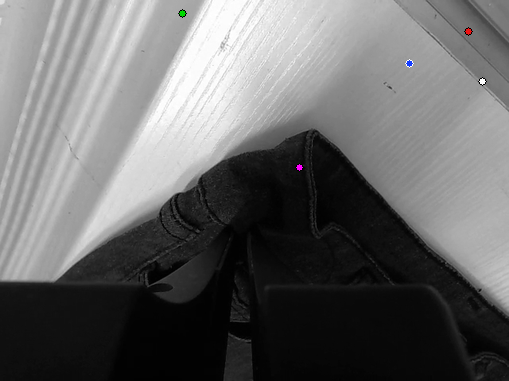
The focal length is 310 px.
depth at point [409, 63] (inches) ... 5
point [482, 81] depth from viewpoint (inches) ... 5
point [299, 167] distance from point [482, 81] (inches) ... 3
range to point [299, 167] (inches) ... 5
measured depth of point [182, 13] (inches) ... 5
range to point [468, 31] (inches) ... 4
